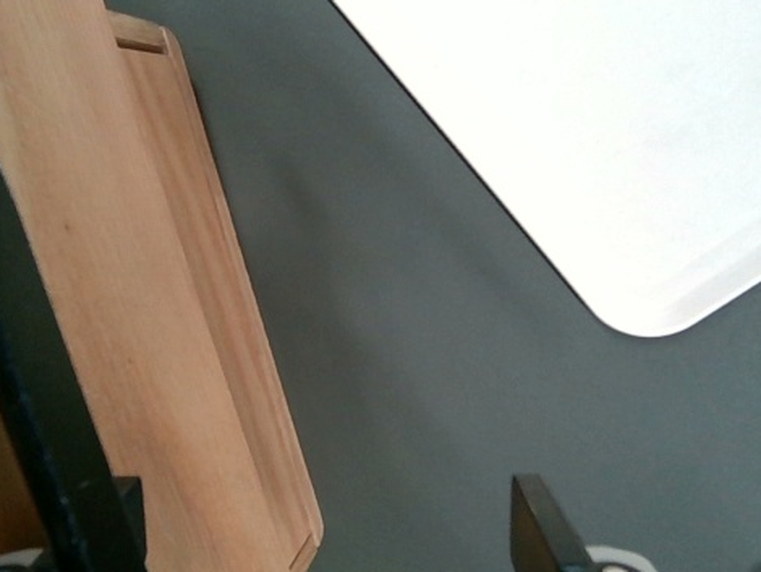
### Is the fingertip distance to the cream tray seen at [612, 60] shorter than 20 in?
Yes.

